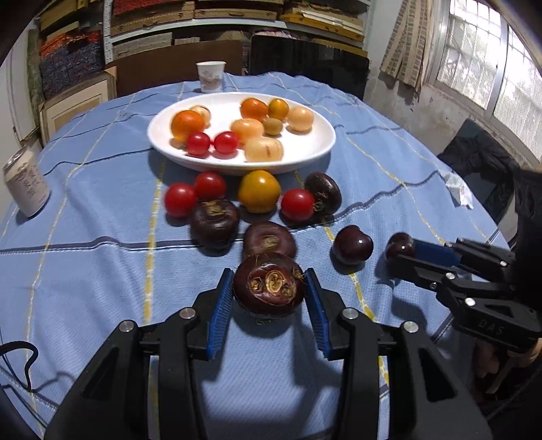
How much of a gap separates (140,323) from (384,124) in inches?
21.68

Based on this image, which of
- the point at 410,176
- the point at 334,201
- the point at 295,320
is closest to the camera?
the point at 295,320

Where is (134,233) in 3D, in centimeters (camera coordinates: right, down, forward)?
(-12.1, 0.9, 16.1)

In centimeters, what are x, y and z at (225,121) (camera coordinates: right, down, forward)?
(-6.8, -16.6, 30.4)

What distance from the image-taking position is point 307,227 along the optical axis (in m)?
0.188

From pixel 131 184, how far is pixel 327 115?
0.364 m

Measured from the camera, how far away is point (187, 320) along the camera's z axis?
0.072m

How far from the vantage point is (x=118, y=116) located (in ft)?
1.122

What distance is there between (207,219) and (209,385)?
0.119m

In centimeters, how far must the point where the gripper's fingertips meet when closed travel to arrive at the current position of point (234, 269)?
3.3

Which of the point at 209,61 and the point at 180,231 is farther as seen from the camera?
the point at 209,61

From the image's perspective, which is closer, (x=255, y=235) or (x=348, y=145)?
(x=255, y=235)

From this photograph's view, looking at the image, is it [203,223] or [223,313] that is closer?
[223,313]

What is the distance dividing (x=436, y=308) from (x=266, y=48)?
3346mm

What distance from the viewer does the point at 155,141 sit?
0.196m

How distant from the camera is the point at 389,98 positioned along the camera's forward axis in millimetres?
1255

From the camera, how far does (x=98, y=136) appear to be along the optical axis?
28.3 cm

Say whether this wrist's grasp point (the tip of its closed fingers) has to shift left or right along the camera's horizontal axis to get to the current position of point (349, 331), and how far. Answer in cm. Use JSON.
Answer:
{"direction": "right", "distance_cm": 3.2}

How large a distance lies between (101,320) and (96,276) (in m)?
0.041

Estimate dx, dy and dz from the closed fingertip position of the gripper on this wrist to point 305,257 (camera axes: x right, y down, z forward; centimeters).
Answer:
(3.0, -0.7, 3.5)

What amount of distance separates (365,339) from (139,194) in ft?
0.757

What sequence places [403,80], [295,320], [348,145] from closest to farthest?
[295,320]
[348,145]
[403,80]

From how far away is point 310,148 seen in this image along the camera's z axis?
0.876 ft

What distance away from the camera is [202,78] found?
0.417 m

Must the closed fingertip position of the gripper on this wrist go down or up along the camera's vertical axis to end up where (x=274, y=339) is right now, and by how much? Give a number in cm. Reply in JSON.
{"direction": "down", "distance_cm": 4.1}

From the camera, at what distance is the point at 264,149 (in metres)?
0.190

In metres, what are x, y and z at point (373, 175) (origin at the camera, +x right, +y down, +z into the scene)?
(0.147, -0.066, 0.257)
